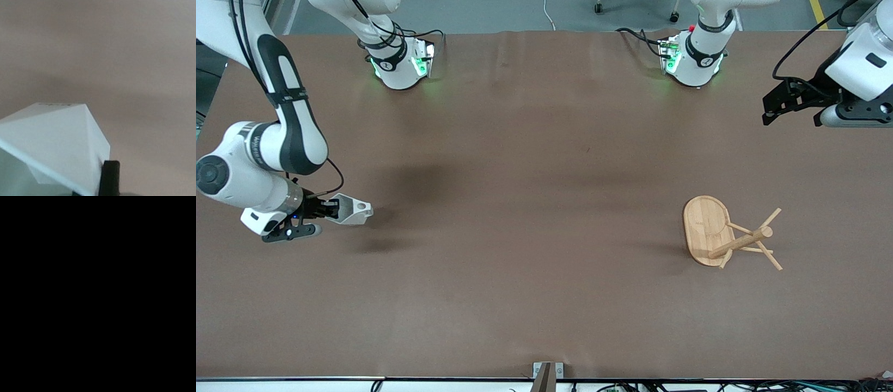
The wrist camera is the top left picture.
**How much is the distance from the spot at (x=64, y=177) to the spot at (x=149, y=78) in centimeters? Spell it out.**
Sixteen centimetres

**What's the distance from my viewpoint to the spot at (x=151, y=189) in centimeters? Spell it out.**
Thirty-one centimetres

**20 centimetres: is the spot at (x=64, y=177) farther than that from the camera?**
Nope

**Between the spot at (x=142, y=187) and the spot at (x=190, y=46), which is further from where the shot was taken?**
The spot at (x=142, y=187)

**What depth does the camera see the spot at (x=149, y=78) at in centimeters? Spell it out.**
Twenty-eight centimetres

